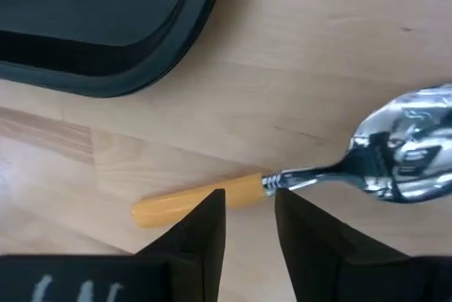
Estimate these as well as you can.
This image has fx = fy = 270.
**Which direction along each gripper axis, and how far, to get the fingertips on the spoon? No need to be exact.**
Right: 0.06 m, then up: 0.02 m, then back: 0.00 m.

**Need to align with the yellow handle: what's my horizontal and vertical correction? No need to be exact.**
Left: 0.05 m, then down: 0.03 m.

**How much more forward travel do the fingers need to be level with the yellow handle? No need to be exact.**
About 0.04 m.

